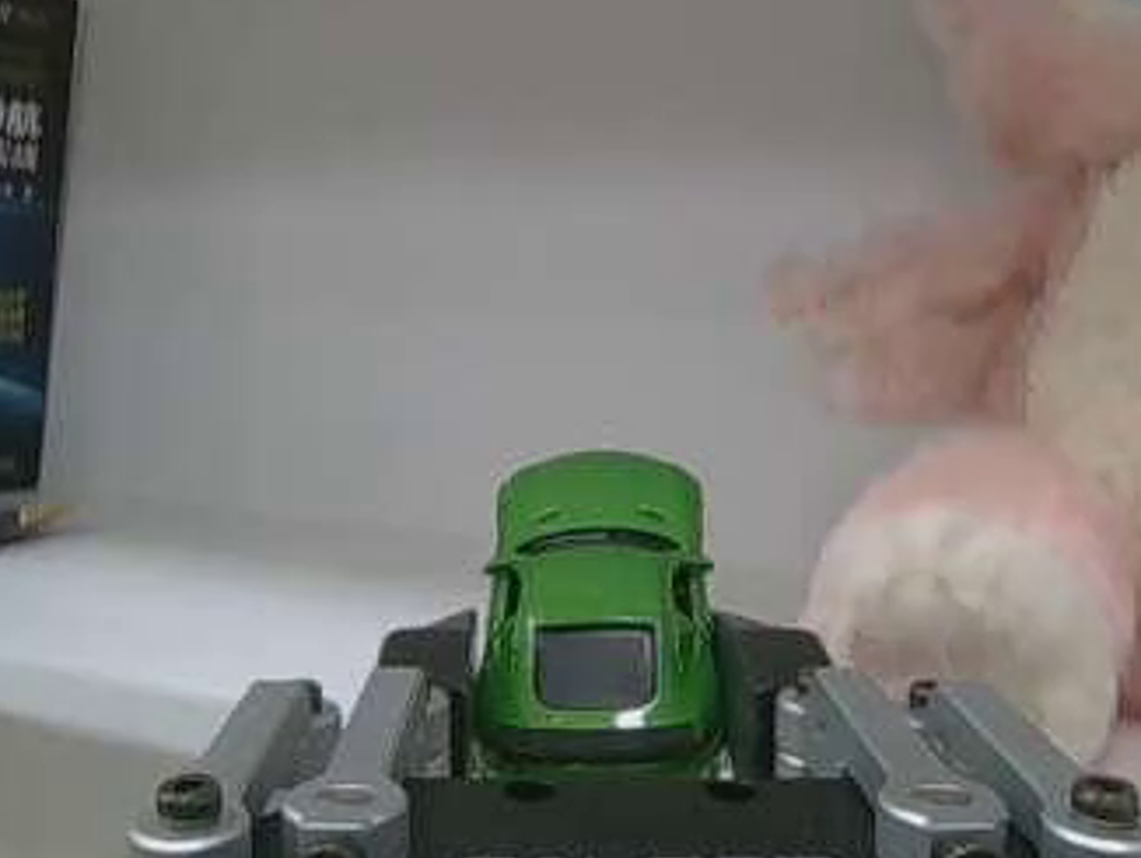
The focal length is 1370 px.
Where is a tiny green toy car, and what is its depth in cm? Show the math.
Pixel: (596, 677)
Edge pixels: (492, 616), (709, 611)
Apparent size = sqrt((709 - 492)^2 + (616 - 611)^2) = 217 px
Actual size ≈ 3.0 cm
Depth = focal length * actual size / apparent size = 1370 * 3.0 / 217 = 18.9 cm
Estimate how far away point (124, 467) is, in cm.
69.4
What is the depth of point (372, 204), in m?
0.615
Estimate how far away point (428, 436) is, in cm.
60.3
